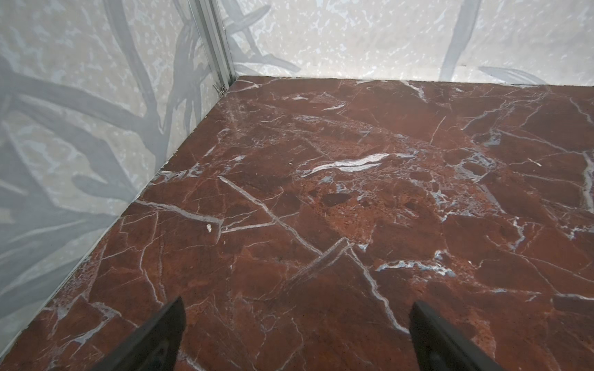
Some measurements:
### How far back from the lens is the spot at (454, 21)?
331 mm

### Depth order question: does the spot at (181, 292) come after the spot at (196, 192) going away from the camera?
no

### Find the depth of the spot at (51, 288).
237 mm

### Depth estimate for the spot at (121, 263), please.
201 mm

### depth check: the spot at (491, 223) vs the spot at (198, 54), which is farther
the spot at (198, 54)

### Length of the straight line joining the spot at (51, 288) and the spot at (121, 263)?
112 mm

